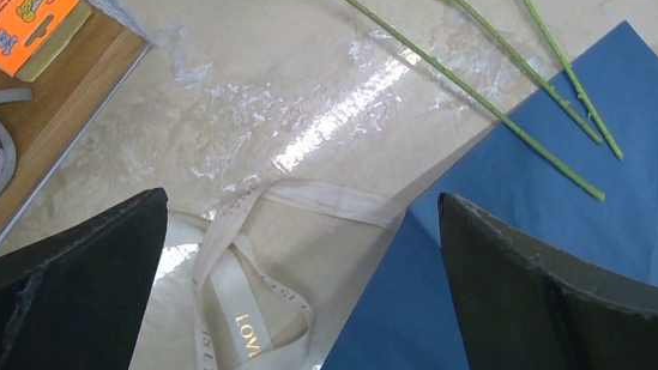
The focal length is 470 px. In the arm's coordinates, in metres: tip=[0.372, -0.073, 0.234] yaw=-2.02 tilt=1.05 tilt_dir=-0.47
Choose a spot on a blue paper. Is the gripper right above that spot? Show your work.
Blue paper: pixel (397, 355)
Spot straight below the gripper: (300, 214)
Error right in the picture ≈ 0.048 m
Error up in the picture ≈ -0.070 m
Picture right, in the arm's axes = (cos(yaw), sin(yaw)) = (cos(-2.02), sin(-2.02)) = (-0.434, -0.901)
Picture up, in the arm's axes = (-sin(yaw), cos(yaw)) = (0.901, -0.434)
Move = error right × picture right + error up × picture up = 0.048 × (-0.434, -0.901) + (-0.070) × (0.901, -0.434) = (-0.084, -0.013) m
Target = tip + move = (0.372, -0.073) + (-0.084, -0.013) = (0.288, -0.086) m
Distance to move = √((-0.084)² + (-0.013)²) = 0.085 m
Lined up (within 0.02 m)? 0.085 ≥ 0.02, so no
